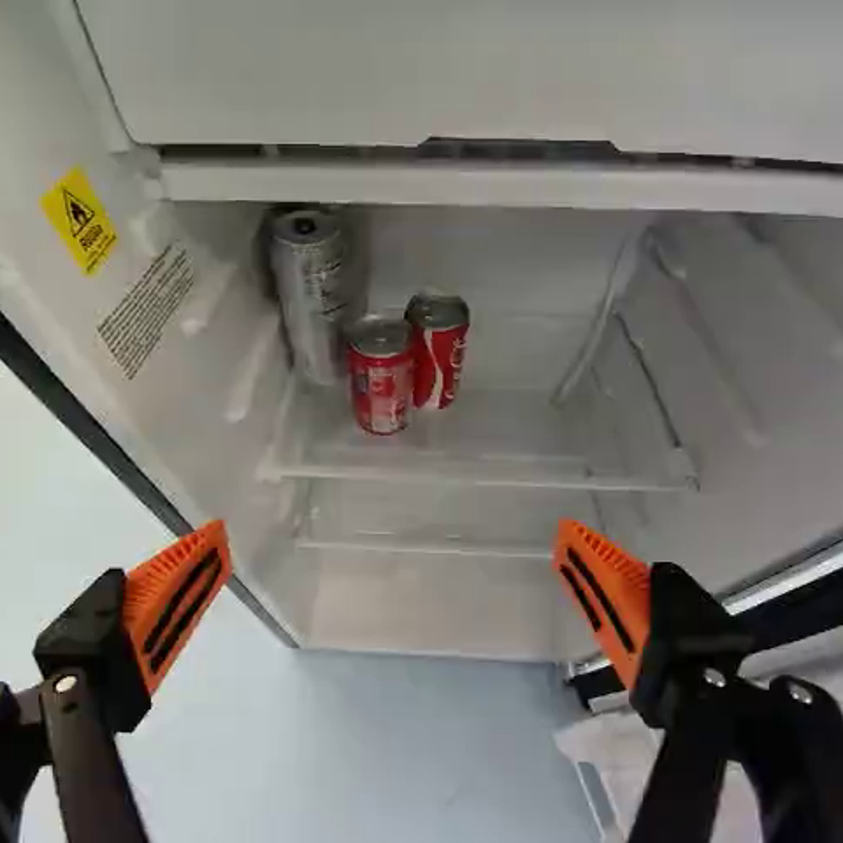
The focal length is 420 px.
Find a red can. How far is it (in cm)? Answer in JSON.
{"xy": [436, 315], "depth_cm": 36.4}
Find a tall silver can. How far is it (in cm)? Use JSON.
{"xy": [311, 255], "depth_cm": 34.0}
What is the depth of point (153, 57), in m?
0.15
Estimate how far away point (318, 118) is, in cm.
16.9
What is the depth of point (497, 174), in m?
0.19
